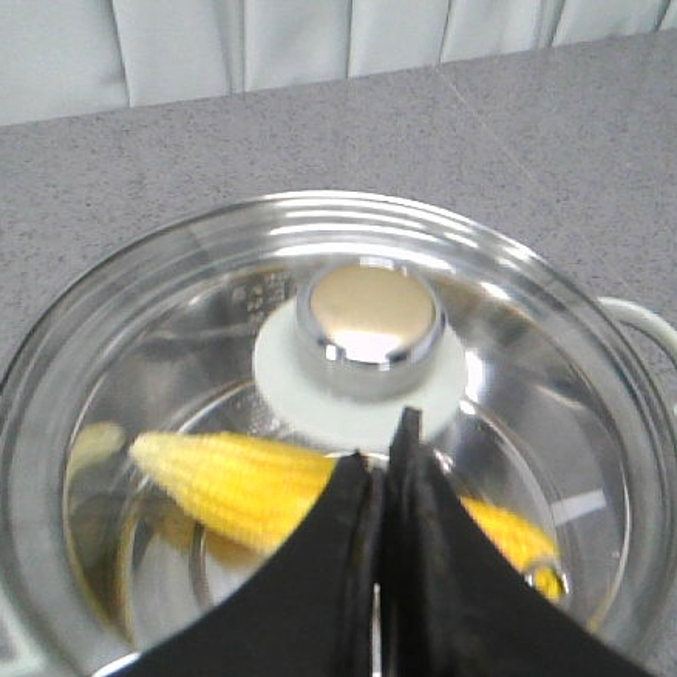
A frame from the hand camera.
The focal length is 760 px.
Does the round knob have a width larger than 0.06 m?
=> no
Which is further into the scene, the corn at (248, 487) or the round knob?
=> the corn
